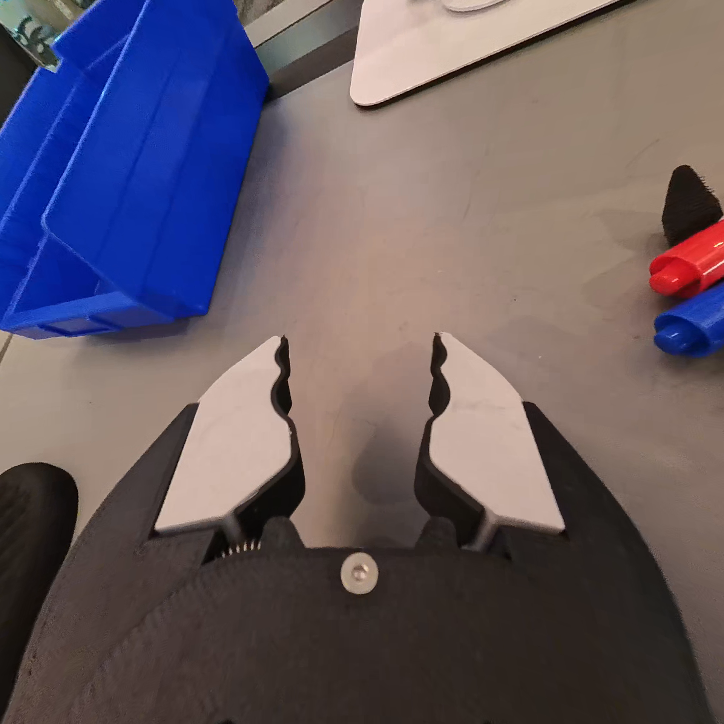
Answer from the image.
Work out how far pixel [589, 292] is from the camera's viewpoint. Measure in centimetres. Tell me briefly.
The depth is 13.2 cm.
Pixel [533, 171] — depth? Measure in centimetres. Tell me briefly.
About 16.0 cm from the camera.
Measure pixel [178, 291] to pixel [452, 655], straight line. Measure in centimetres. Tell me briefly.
Close to 23.8 cm.
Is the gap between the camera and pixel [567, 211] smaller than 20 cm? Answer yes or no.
yes
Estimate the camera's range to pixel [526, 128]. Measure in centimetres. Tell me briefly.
About 17.0 cm.
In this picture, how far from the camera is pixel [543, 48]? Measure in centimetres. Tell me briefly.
18.2 cm or so.
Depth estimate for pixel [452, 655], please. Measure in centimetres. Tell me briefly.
Depth: 4.0 cm.
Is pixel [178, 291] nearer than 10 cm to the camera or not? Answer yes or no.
no
